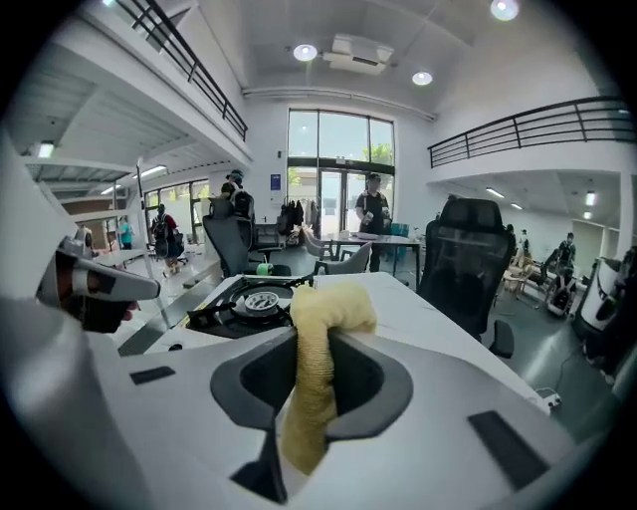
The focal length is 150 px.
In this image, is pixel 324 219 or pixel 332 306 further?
pixel 324 219

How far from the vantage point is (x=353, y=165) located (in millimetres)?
4071

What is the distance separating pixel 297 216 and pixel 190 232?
3.767 m

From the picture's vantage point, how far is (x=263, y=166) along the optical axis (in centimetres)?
377.9

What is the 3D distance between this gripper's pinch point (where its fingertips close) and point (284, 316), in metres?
0.155

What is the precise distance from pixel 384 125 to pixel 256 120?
3.989 meters

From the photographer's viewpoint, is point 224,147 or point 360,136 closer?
point 224,147

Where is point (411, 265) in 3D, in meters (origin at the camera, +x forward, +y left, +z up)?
(2.947, -2.073, -0.269)

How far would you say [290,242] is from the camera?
419.9 cm

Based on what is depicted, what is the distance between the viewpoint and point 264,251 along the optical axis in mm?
1485

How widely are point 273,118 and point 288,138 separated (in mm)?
823

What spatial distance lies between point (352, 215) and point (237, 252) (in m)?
3.869

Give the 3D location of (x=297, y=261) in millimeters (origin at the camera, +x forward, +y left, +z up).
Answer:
(3272, 416, -184)

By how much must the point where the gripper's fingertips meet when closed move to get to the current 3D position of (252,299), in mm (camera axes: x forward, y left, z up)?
(182, 123, -42)

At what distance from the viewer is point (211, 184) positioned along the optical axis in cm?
376.2

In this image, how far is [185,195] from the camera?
3.949 m

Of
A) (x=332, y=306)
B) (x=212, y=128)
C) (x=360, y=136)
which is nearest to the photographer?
(x=332, y=306)

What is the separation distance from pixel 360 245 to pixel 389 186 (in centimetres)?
382.6

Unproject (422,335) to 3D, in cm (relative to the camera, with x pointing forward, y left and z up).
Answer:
(27.6, -24.2, -18.7)

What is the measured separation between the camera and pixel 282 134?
3.596 m

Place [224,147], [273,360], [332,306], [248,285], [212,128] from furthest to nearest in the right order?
[224,147]
[212,128]
[248,285]
[332,306]
[273,360]

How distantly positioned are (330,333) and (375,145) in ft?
17.878

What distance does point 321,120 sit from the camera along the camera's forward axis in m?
3.694

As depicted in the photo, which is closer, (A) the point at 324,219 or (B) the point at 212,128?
(B) the point at 212,128

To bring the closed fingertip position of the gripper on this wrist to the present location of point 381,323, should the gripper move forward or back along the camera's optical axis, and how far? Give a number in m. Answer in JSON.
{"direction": "forward", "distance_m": 0.227}

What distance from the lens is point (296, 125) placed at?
3.682 meters

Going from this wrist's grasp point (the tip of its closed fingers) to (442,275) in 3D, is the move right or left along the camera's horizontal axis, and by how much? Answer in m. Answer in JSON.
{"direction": "right", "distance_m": 0.734}
